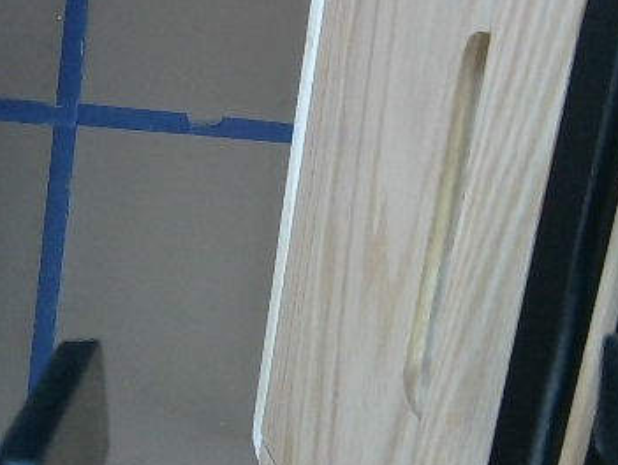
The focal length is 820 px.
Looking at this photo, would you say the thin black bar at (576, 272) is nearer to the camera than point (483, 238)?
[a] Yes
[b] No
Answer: [a]
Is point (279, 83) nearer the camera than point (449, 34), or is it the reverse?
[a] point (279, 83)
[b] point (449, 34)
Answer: [b]
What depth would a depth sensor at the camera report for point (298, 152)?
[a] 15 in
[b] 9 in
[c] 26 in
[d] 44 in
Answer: [a]
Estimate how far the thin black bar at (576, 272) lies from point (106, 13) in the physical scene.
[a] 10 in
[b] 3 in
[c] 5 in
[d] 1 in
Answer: [a]
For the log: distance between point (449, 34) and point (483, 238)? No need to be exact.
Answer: 3 in
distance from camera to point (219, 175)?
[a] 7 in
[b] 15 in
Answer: [b]
